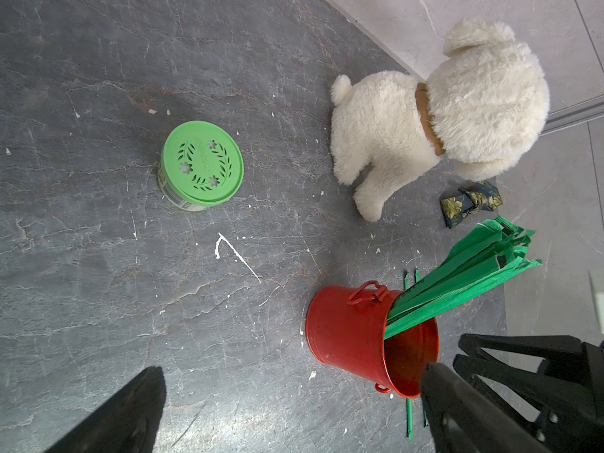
Which direction, up or down in its own view, must the hand go to point right at the green-lidded jar at (203, 163)?
Up.
Need to align with the white plush dog at (452, 116): what's my horizontal and vertical correction, in inches?
6.6 inches to the right / 2.3 inches up.
What's the fingertip-to-target distance if the target is the red can at (343, 330), in inches?
7.6 inches.
State the lateral offset of the green-lidded jar at (203, 163) with respect to the gripper tips. Measure in inches.
3.0 inches to the left.
What's the range from the camera to the green-lidded jar at (203, 163), in inches?
8.9 inches.
